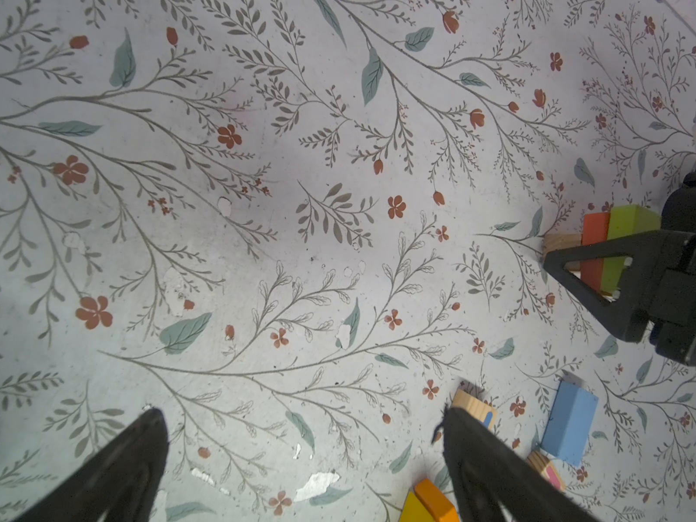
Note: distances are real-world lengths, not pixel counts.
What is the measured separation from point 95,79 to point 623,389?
0.506 metres

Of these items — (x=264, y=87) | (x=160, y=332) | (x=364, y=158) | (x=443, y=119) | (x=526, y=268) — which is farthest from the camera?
(x=526, y=268)

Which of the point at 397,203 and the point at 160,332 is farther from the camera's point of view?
the point at 397,203

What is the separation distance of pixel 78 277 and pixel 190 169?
8.6cm

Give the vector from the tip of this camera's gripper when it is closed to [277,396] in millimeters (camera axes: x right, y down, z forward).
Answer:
(-35, 35, 101)

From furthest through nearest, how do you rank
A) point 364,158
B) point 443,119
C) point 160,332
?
1. point 443,119
2. point 364,158
3. point 160,332

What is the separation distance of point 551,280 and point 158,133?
33.8cm

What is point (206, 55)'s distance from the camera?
17.5 cm

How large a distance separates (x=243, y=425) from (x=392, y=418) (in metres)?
0.111

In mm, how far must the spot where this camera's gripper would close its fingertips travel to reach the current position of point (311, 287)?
116

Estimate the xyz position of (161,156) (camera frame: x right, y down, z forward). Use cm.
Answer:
(-11.4, -5.9, 16.5)

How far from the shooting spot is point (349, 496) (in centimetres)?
21.7

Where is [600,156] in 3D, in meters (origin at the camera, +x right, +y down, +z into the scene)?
(0.242, -0.095, 0.322)

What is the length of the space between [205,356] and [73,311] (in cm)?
7.7

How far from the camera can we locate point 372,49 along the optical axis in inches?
8.75

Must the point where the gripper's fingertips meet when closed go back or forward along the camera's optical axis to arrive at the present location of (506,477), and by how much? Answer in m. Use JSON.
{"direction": "back", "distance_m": 0.021}

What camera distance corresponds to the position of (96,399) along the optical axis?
0.152m

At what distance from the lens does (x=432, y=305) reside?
244 millimetres

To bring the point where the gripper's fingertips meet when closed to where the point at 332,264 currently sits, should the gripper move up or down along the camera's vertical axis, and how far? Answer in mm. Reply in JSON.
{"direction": "up", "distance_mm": 48}

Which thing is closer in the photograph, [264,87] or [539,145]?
[264,87]

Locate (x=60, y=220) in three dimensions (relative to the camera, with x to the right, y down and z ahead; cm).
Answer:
(-16.1, -2.1, 14.5)

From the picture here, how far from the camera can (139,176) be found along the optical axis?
0.527 feet

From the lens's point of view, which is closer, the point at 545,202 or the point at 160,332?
the point at 160,332

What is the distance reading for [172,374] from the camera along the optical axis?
168 millimetres

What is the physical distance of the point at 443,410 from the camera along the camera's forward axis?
0.818 feet

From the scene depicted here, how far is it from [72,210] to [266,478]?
7.71 inches

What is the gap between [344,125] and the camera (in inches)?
8.40
